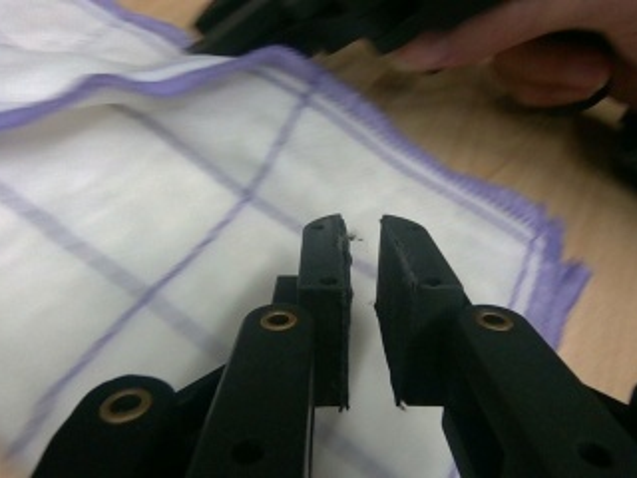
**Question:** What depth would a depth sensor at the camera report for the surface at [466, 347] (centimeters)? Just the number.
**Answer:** 6.3

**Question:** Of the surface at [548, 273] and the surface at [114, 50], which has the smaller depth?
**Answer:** surface at [548, 273]

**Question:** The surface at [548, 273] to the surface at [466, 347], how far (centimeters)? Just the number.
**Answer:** 9.9

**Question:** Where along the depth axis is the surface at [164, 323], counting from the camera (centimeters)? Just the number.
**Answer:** 12.0

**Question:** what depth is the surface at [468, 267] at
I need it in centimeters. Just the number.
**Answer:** 14.1

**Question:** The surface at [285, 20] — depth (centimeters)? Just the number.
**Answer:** 13.6

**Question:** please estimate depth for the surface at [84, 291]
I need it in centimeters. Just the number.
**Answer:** 12.1

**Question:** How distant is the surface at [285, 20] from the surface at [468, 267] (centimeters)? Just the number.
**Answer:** 9.8

